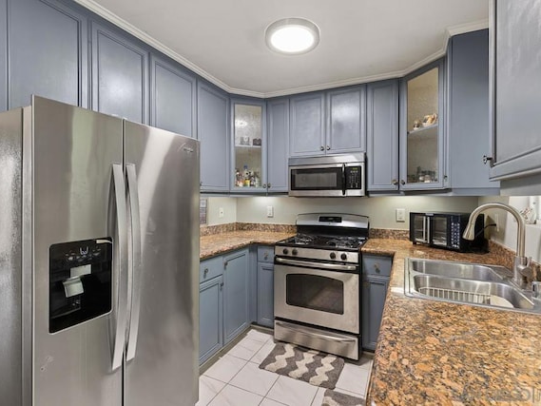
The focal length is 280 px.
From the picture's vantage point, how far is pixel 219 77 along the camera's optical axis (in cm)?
254

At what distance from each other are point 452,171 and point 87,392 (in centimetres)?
232

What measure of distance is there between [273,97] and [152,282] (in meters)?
2.22

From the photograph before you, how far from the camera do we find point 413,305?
1.10 meters

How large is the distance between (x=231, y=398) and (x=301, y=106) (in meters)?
2.50

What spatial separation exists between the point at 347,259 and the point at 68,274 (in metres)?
1.84

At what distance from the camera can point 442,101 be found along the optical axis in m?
2.03

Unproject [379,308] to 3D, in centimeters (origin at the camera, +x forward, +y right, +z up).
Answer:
(226, 88, -84)

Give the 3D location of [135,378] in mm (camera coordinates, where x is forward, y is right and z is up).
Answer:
(1262, -608, -792)

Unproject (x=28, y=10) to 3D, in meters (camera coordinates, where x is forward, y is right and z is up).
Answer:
(1.28, -1.11, 0.88)

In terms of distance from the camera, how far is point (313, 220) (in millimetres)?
2971

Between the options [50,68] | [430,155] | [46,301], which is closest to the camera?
[46,301]

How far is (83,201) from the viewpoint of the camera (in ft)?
3.37

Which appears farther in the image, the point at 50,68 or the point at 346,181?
the point at 346,181

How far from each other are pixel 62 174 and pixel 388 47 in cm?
214

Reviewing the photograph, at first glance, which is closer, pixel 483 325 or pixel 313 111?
pixel 483 325

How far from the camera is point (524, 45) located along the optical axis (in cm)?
64

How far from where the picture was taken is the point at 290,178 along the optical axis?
9.13 feet

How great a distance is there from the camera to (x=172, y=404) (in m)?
1.47

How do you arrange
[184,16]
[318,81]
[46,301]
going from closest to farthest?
[46,301], [184,16], [318,81]

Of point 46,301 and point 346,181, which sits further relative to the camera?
point 346,181

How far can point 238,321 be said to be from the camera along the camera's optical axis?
99.8 inches

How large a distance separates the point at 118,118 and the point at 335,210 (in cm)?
226
